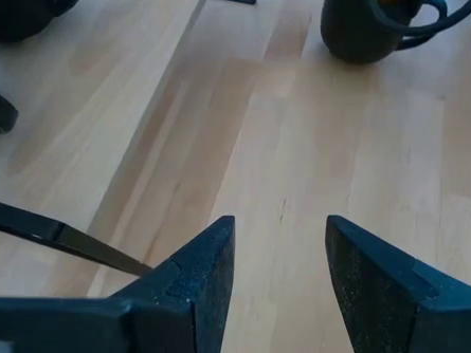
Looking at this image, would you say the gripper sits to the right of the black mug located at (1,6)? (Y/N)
Y
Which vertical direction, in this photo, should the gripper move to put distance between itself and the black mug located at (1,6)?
down
